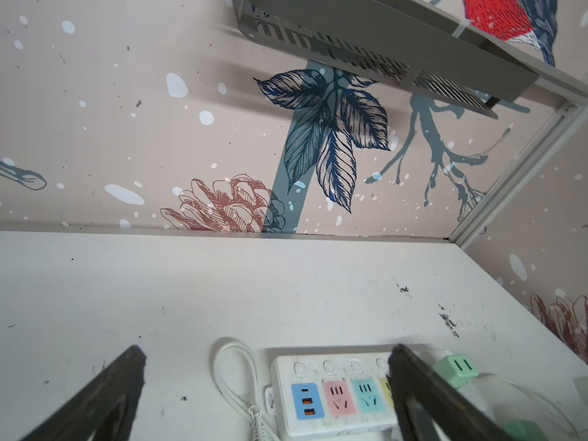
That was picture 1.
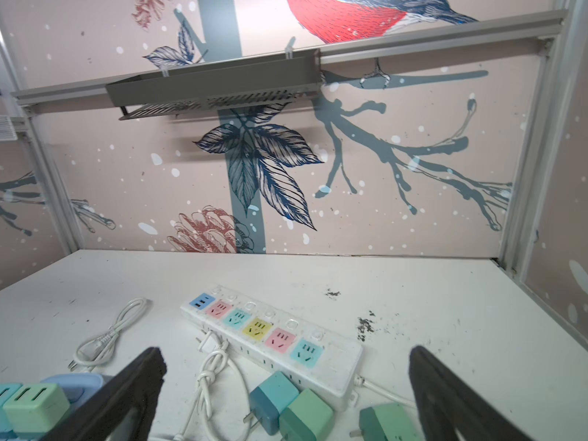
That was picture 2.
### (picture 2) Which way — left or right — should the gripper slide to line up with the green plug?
right

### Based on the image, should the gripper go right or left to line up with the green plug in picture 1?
right

